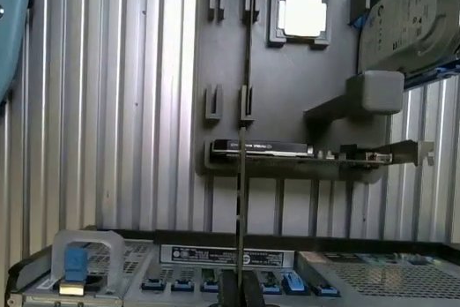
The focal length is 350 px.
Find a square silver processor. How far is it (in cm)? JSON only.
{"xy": [302, 14], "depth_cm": 35.7}
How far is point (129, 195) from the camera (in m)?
0.380
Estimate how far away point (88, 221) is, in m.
0.379
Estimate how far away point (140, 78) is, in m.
0.377
